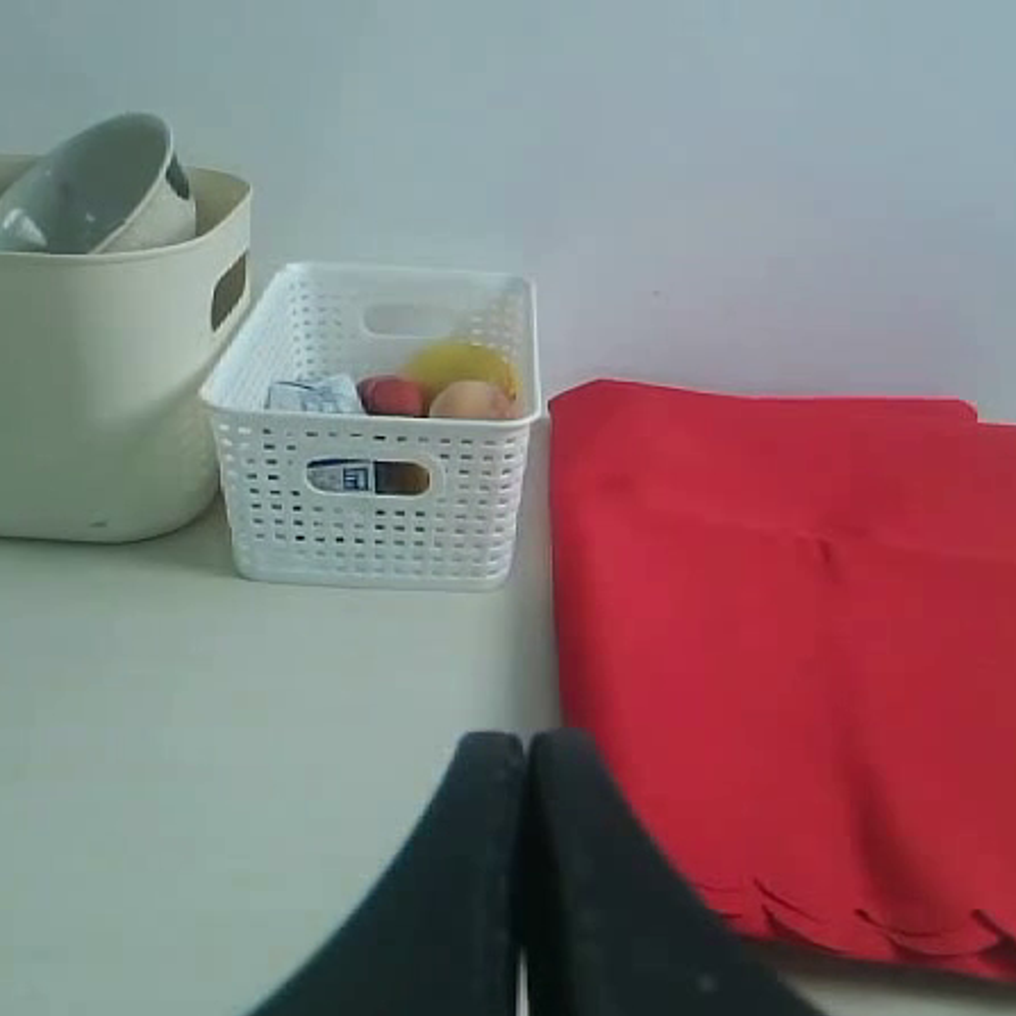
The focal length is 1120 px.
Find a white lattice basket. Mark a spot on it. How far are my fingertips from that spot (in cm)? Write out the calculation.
Where the fingertips would meet: at (532, 817), depth ≈ 12.0 cm
White lattice basket: at (357, 319), depth ≈ 66.2 cm
Ahead = object depth - fingertip depth = 66.2 - 12.0 = 54.2 cm
Right of the fingertips ≈ -9.6 cm
Down from the fingertips ≈ -14.2 cm
Distance = √(ahead² + right² + down²) = √(54.2² + (-9.6)² + (-14.2)²) = 56.8 cm
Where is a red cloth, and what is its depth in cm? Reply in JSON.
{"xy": [903, 664], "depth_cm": 46.7}
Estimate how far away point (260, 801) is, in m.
0.388
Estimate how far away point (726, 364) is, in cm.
69.1
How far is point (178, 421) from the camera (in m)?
0.512
